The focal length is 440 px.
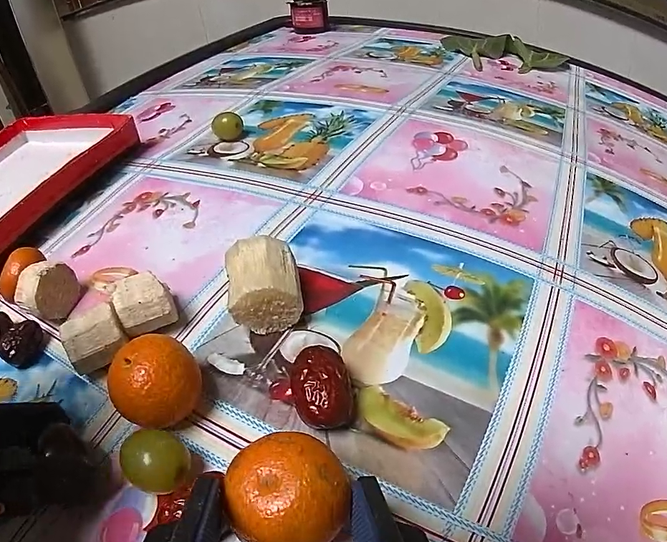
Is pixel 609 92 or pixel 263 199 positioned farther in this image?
pixel 609 92

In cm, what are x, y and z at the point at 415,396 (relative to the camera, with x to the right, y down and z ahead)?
(3.2, 4.7, 16.4)

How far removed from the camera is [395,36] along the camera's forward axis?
60.5 centimetres

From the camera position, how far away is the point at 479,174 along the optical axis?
285 millimetres

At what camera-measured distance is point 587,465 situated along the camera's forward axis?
138mm

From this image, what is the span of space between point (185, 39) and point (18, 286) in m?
1.76

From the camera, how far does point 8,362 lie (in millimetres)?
175

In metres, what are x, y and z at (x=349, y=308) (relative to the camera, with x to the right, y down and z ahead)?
(0.007, 0.017, 0.199)

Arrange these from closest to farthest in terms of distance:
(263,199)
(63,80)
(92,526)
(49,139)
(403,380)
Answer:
(92,526), (403,380), (263,199), (49,139), (63,80)

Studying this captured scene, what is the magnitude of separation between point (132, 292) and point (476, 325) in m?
0.15

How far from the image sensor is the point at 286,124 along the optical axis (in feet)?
1.17

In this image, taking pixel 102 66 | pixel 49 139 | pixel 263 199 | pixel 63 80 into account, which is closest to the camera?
pixel 263 199

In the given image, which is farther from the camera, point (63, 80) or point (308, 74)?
point (63, 80)

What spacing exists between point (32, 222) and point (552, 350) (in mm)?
325

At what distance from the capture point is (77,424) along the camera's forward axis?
0.16 m

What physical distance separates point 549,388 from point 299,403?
10.4cm

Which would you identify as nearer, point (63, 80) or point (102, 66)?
point (63, 80)

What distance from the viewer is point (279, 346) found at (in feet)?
0.60

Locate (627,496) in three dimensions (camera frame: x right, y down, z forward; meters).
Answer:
(0.118, 0.077, 0.126)

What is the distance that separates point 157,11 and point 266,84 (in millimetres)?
1552

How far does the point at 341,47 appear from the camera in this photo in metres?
0.56

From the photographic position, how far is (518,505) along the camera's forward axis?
0.422ft

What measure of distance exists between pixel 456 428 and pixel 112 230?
0.23 meters
